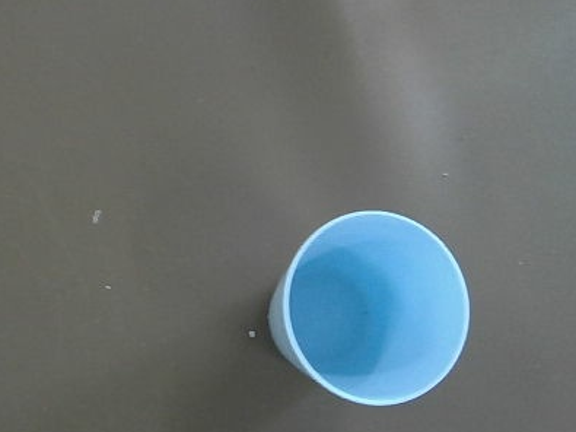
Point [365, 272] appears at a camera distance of 34cm.
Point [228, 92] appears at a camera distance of 37cm.
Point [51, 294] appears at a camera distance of 33cm.
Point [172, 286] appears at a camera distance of 34cm.
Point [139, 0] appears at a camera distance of 37cm.
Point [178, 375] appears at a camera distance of 33cm.
